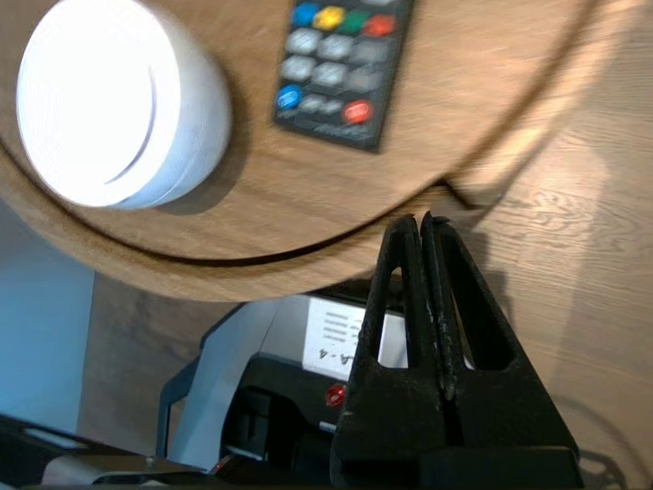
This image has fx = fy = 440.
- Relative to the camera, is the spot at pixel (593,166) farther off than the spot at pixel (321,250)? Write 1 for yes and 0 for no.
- 1
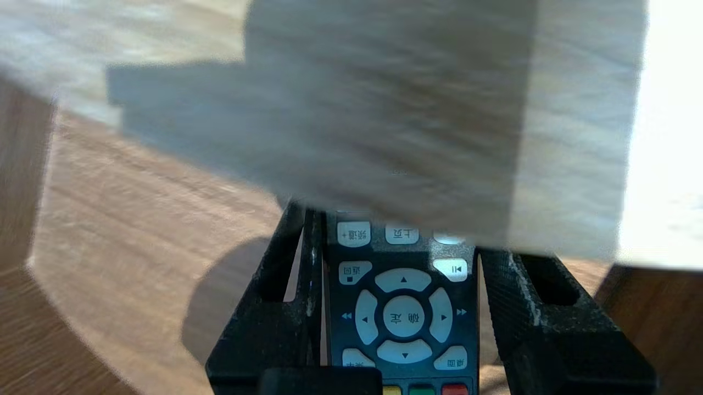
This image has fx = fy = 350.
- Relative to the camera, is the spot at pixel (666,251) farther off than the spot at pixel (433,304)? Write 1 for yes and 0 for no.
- 1
